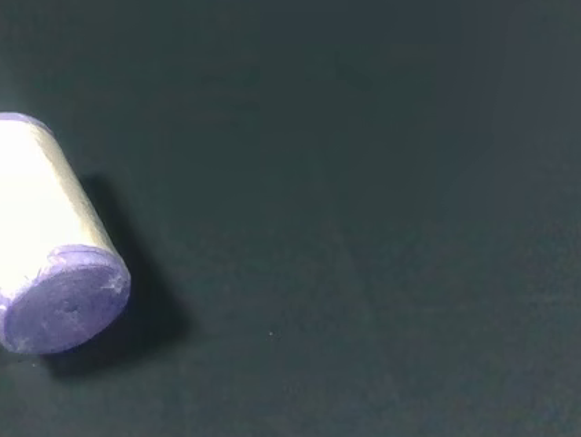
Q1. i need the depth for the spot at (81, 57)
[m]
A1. 0.556

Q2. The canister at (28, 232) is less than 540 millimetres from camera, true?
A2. yep

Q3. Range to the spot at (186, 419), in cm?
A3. 39.3

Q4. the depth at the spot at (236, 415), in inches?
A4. 15.5

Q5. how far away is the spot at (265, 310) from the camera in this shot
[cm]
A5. 42.8

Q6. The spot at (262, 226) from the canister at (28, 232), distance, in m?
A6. 0.129

